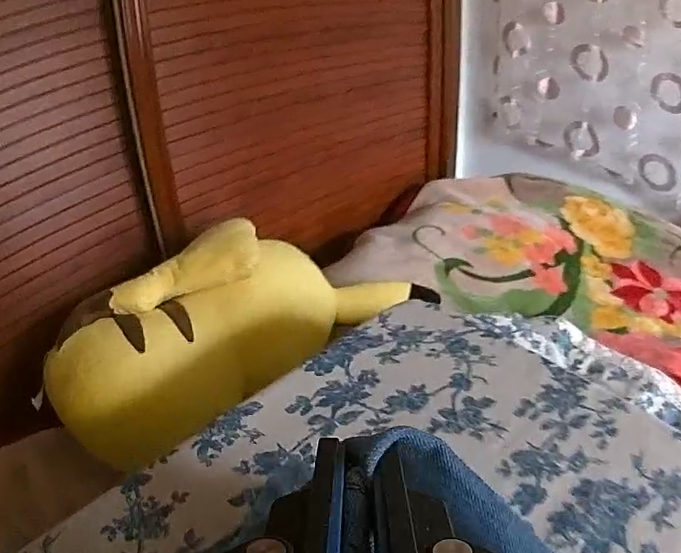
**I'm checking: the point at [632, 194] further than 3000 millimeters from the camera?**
No

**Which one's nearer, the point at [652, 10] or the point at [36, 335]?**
The point at [36, 335]

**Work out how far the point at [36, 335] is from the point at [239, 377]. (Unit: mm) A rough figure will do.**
~342 millimeters

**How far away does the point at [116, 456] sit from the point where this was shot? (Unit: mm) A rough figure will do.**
~523 millimeters

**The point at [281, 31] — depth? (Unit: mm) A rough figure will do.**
~777 millimeters

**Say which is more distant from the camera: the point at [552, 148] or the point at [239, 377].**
The point at [552, 148]

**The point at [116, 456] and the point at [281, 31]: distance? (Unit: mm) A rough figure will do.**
~687 millimeters

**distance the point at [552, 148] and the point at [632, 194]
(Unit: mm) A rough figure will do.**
~376 millimeters

